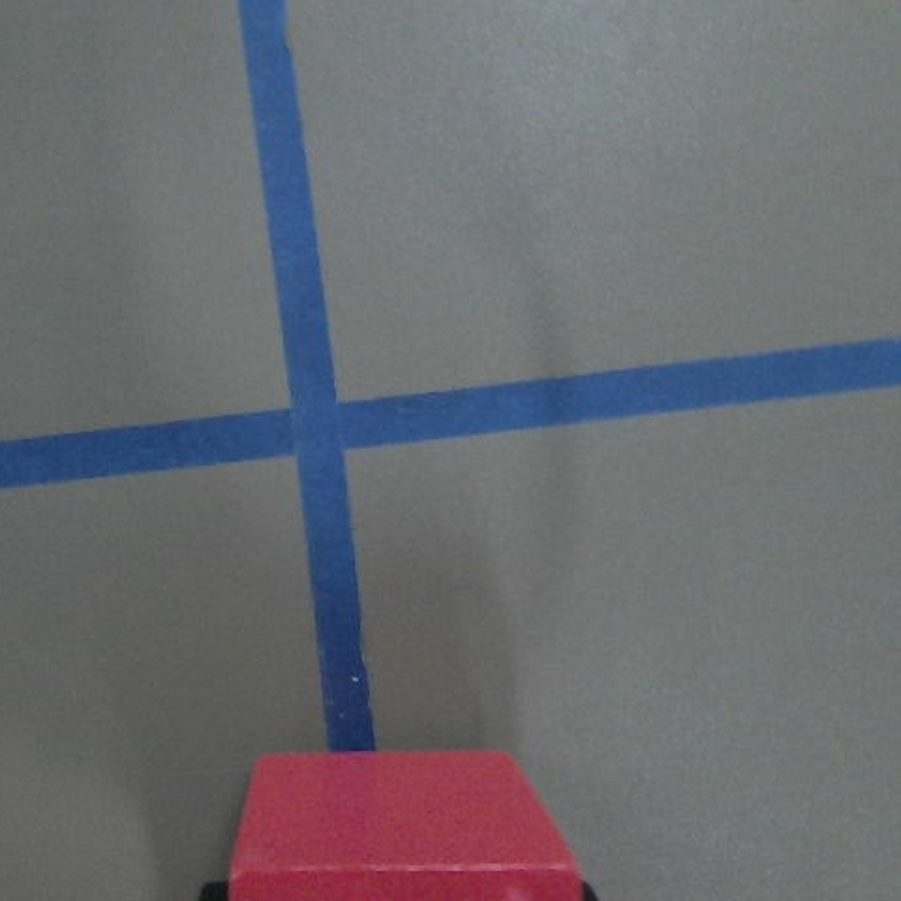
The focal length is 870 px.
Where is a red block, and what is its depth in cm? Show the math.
Location: (432, 824)
Opposite edges: (241, 825), (554, 825)
Size in pixels = 554 - 241 = 313 px
True size ~ 5.1 cm
Depth = focal length * true size / size in pixels = 870 * 5.1 / 313 = 14.2 cm
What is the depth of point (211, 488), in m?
0.188
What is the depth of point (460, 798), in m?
0.151
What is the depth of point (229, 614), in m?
0.188
